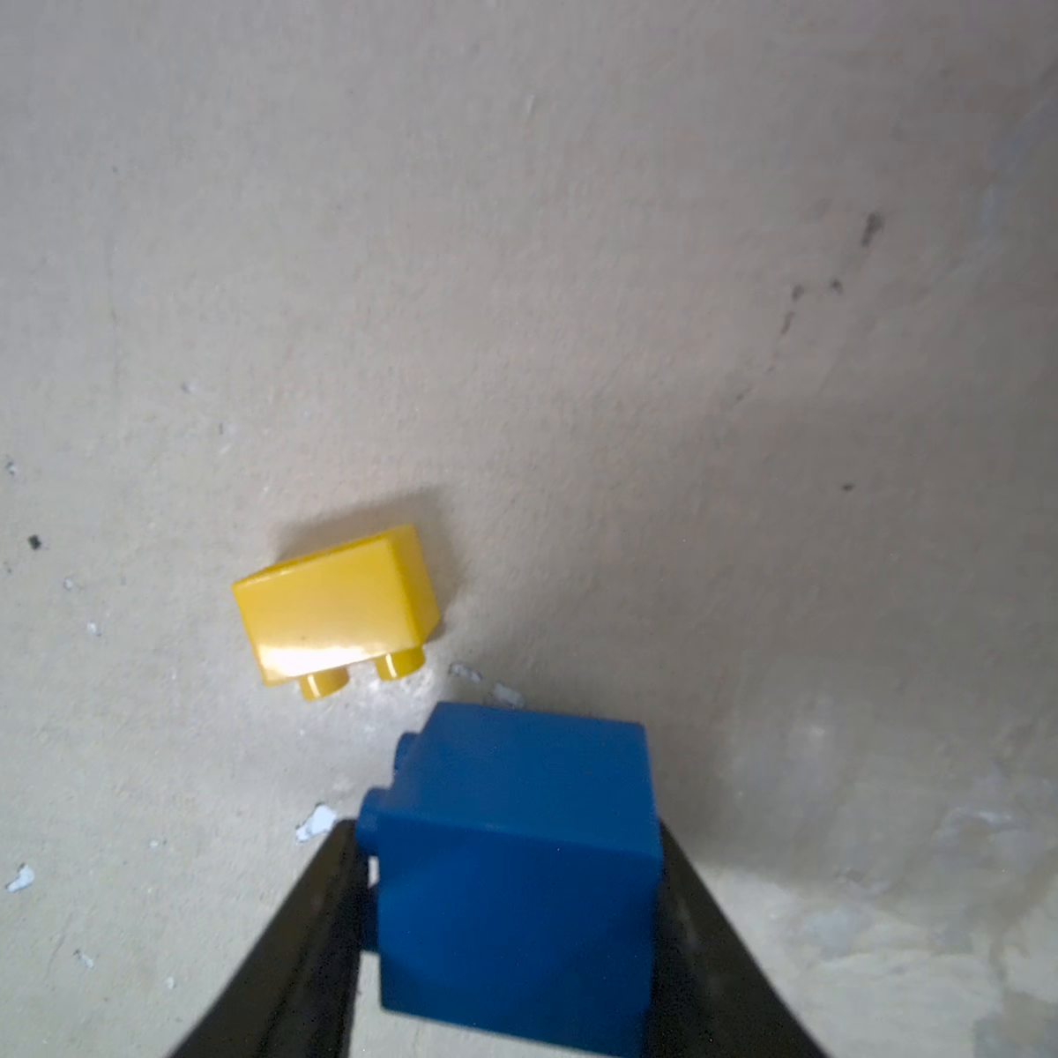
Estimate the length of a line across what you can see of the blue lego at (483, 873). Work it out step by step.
True span ~ 3.7 cm
Edges: (377, 861), (656, 893)
Span in the image = sqrt((656 - 377)**2 + (893 - 861)**2) = 281 px
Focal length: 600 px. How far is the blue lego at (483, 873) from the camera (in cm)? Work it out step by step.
Distance from the camera = focal length * true span / span in the image = 600 * 3.7 / 281 = 7.9 cm
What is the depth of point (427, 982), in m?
0.082
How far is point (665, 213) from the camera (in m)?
0.103
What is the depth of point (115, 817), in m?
0.138
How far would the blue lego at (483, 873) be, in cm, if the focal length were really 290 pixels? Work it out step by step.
Distance from the camera = focal length * true span / span in the image = 290 * 3.7 / 281 = 3.8 cm
